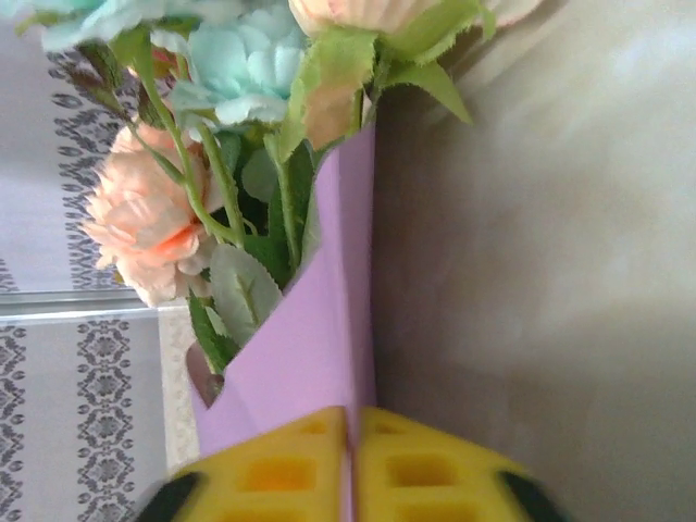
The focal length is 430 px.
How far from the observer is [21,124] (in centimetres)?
26.2

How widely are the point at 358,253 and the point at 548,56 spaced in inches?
2.44

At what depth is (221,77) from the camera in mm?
124

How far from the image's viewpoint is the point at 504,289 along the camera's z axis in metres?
0.104

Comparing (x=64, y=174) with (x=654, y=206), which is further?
(x=64, y=174)

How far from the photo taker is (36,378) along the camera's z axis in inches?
23.75

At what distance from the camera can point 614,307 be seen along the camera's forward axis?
3.27 inches

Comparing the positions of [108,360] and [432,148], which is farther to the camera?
[108,360]

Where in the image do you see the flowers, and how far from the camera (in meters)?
(140, 234), 0.172 meters

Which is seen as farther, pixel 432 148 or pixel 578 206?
pixel 432 148

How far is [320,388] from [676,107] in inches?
3.82

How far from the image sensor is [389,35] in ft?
0.316

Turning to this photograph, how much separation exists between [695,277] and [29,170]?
386mm

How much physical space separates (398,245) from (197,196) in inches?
3.32

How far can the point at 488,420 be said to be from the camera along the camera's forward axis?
108mm

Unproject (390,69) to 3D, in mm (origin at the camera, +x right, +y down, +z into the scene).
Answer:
(11, -48, 105)

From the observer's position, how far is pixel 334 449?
0.071 meters

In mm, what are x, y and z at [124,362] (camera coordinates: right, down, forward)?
(-350, 152, 664)
